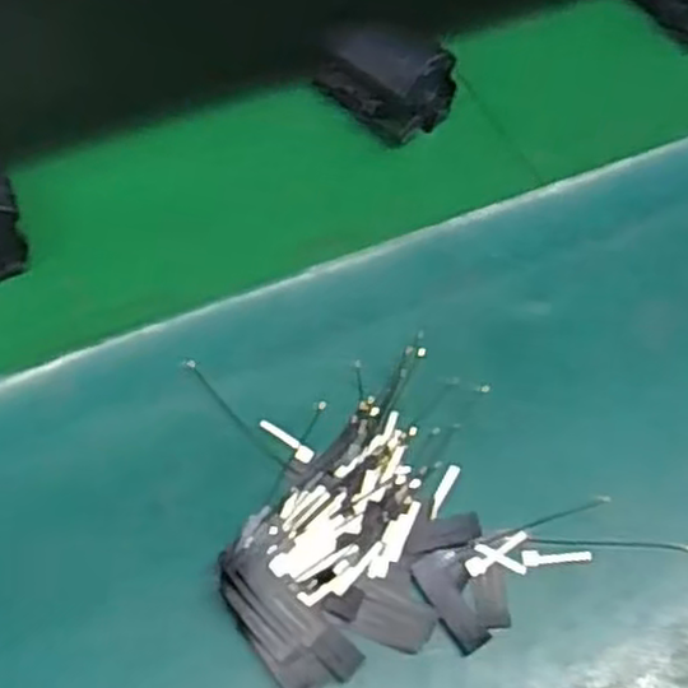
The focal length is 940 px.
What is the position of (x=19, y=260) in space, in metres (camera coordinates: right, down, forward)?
(-0.162, -0.042, 0.463)

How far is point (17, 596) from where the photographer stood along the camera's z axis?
1.232 ft

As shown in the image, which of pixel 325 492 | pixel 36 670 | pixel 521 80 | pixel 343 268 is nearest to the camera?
pixel 36 670

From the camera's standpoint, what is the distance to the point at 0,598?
0.37 m

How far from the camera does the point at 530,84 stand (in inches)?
22.06

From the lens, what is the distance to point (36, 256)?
0.47m

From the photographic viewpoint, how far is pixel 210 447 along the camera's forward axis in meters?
0.42

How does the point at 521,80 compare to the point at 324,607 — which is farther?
the point at 521,80

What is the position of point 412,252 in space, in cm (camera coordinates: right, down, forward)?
(3.3, -4.4, 46.8)

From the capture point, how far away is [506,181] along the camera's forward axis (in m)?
0.52

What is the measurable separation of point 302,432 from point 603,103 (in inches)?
10.73

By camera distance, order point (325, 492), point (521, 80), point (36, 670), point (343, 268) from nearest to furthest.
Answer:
point (36, 670) < point (325, 492) < point (343, 268) < point (521, 80)

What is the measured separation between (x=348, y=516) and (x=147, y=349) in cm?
11.9

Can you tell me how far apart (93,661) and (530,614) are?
0.18 m

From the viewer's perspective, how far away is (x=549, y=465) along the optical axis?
42.4 cm

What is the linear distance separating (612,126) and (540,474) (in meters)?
0.23

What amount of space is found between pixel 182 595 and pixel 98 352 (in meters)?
0.12

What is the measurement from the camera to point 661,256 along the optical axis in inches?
18.70

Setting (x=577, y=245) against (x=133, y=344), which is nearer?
(x=133, y=344)

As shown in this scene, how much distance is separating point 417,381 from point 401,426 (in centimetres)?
2.6

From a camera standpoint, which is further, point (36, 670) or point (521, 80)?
point (521, 80)

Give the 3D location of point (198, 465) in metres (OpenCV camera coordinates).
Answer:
(-0.065, 0.054, 0.411)

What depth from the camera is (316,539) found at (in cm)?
39.2
